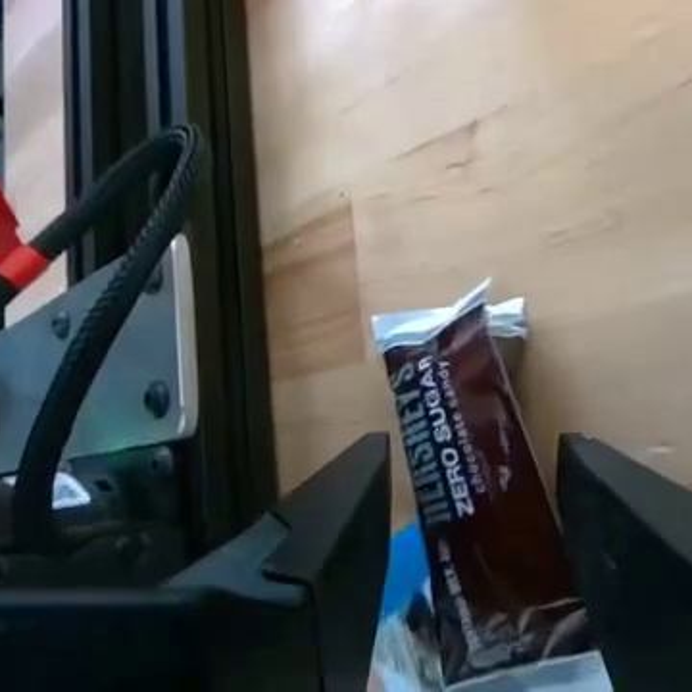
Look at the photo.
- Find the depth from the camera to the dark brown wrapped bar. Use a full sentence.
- Seen from the camera, the dark brown wrapped bar lies at a depth of 110 millimeters.
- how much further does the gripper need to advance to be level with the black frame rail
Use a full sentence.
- In the pointing direction, the distance still to close between the jaws and the black frame rail is 53 millimeters.
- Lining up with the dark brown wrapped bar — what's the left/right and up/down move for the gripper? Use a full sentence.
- In the wrist camera view, aligning the jaws with the dark brown wrapped bar takes a move of 3 millimeters left and 0 millimeters down.
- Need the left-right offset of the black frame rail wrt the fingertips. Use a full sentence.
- Laterally, the black frame rail lies away from the gripper tips by 61 millimeters left.
